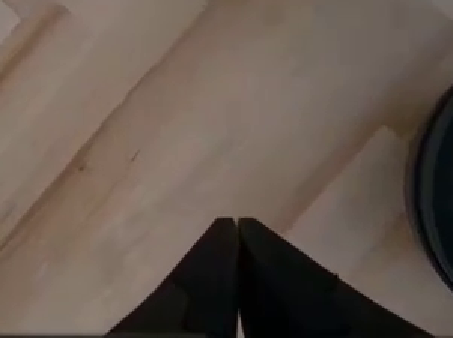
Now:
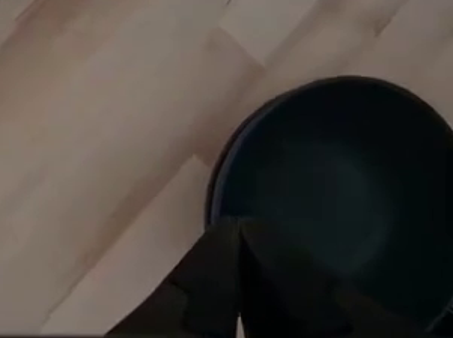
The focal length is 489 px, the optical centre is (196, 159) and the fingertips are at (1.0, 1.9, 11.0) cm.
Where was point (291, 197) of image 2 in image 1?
out of view
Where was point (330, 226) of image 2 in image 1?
out of view
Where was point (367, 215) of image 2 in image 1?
out of view
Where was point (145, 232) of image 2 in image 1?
[329, 206]
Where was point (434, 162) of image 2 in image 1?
out of view
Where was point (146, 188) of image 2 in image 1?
[333, 161]
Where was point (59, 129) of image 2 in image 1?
[246, 102]
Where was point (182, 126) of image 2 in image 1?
[370, 96]
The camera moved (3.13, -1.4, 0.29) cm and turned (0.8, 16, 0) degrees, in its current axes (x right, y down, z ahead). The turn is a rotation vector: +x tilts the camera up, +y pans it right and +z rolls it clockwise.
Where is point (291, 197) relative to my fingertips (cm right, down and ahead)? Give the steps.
Match in image 1: out of view, so can't triangulate
Depth ≈ 30.7 cm
Right of the camera = (x - centre x) · depth / focal length = (291 - 196) · 30.7 / 489 = 6.0 cm
Down from the camera = (y - centre y) · depth / focal length = (197 - 159) · 30.7 / 489 = 2.4 cm
Offset = (right, down, depth) - fingertips = (6.0, 2.4, 30.7) - (1.0, 1.9, 11.0) = (5.0, 0.5, 19.7) cm
Between the fingers? no
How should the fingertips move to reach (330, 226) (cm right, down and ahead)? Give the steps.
Match in image 1: out of view, so can't triangulate
Depth ≈ 31.1 cm
Right of the camera = (x - centre x) · depth / focal length = (330 - 196) · 31.1 / 489 = 8.5 cm
Down from the camera = (y - centre y) · depth / focal length = (226 - 159) · 31.1 / 489 = 4.3 cm
Offset = (right, down, depth) - fingertips = (8.5, 4.3, 31.1) - (1.0, 1.9, 11.0) = (7.5, 2.4, 20.1) cm
Between the fingers? no
